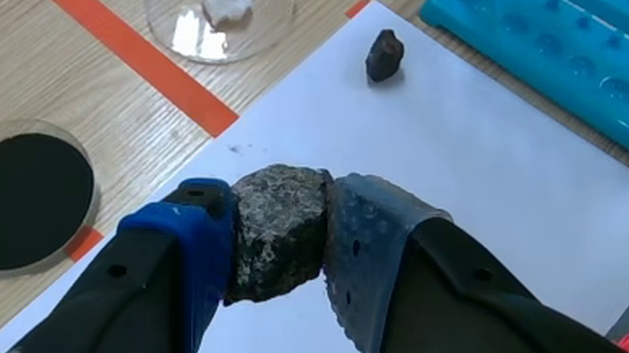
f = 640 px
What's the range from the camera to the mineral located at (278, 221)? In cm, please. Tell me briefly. The estimated depth of the mineral located at (278, 221) from the camera is 13.7cm.
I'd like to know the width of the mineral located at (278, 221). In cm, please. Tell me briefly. The mineral located at (278, 221) is approximately 2.0cm in width.
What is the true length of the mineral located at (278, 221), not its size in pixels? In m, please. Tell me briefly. The overall length of the mineral located at (278, 221) works out to 0.030m.
